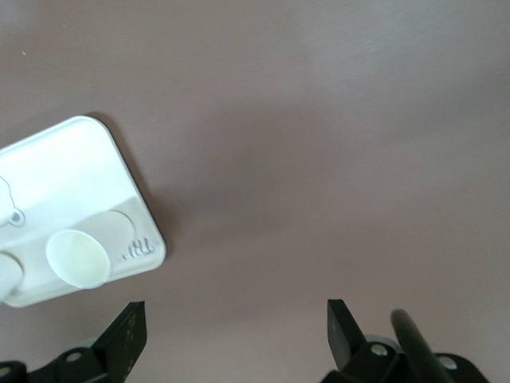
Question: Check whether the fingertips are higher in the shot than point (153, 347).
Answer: yes

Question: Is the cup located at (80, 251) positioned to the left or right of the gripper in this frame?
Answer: left

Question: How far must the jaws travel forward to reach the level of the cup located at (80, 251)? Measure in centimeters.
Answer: 19.0

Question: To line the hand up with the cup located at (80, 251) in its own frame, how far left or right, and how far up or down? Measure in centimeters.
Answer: 19.1 left, 3.0 down

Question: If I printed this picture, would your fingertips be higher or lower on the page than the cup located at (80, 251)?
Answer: lower

